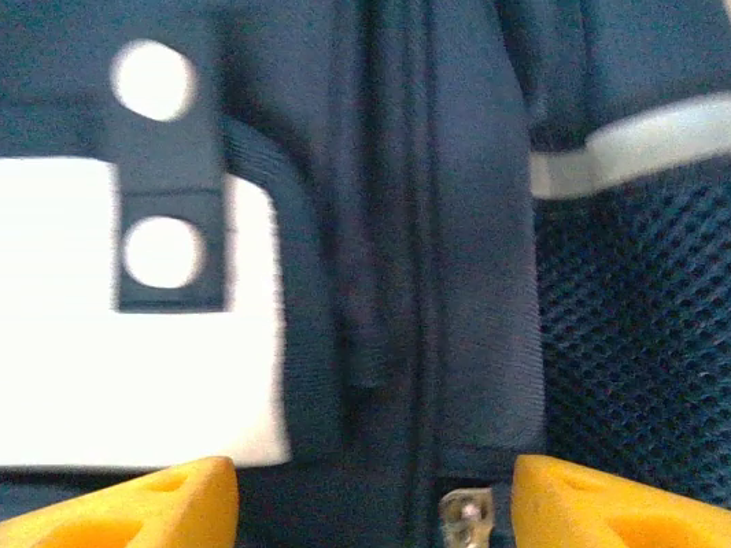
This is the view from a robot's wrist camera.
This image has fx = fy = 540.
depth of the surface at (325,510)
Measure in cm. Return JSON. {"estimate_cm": 10.4}
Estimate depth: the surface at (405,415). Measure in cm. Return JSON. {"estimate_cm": 10.3}
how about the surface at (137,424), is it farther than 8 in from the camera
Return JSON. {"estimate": false}
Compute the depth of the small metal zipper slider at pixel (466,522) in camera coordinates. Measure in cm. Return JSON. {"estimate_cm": 10.1}
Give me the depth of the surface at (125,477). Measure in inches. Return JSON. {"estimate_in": 4.0}
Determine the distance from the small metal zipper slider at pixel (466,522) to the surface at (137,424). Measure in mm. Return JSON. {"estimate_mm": 65}
